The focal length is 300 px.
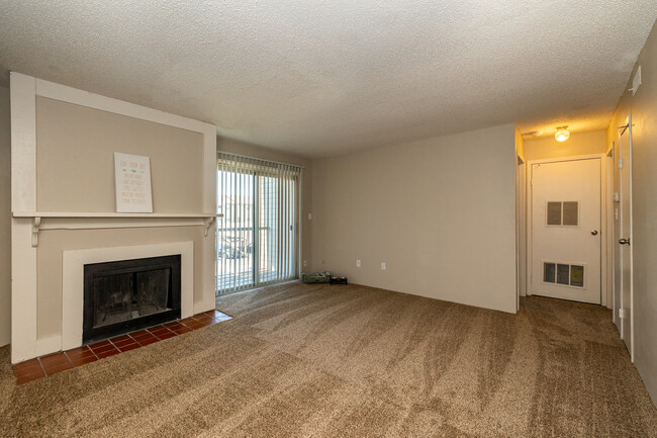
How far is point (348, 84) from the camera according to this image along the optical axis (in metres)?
2.58

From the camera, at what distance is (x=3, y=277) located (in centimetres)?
266

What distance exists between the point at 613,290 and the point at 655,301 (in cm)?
210

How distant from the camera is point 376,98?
2885 mm

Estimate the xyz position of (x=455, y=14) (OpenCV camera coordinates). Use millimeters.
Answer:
(712, -1146, 1688)

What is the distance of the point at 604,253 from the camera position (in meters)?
3.93

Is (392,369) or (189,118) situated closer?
(392,369)

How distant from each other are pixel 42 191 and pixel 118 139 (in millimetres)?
781

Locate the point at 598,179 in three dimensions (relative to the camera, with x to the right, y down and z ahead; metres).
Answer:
(3.55, -0.52, 3.95)

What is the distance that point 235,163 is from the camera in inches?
178

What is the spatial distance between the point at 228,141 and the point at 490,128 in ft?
11.8

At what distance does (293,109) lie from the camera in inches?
126

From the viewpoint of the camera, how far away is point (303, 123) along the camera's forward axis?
3668mm

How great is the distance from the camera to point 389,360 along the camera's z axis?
2471mm

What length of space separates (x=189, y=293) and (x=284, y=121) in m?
2.32

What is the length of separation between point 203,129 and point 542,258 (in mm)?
4987

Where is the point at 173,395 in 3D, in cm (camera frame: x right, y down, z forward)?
(-103, 117, 200)

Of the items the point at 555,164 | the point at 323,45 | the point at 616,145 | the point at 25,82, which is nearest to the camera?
the point at 323,45

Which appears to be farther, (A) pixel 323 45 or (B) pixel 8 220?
(B) pixel 8 220

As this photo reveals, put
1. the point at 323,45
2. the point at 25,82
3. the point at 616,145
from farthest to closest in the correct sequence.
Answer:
the point at 616,145 > the point at 25,82 > the point at 323,45

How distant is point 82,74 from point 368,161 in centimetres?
374

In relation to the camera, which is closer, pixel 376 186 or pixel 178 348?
pixel 178 348

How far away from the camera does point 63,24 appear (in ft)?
5.90
